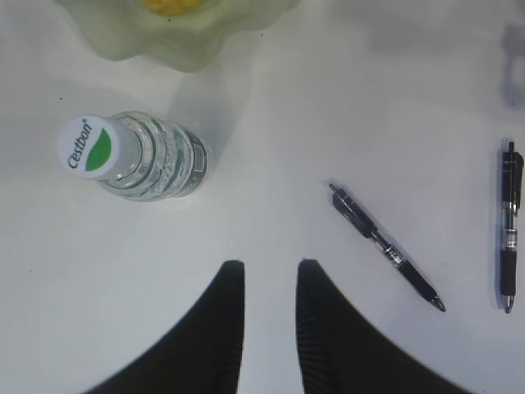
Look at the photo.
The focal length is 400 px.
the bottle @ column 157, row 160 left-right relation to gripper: Left
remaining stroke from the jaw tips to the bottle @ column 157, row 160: 120 millimeters
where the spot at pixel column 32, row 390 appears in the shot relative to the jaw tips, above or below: Below
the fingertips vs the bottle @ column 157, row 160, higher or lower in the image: Lower
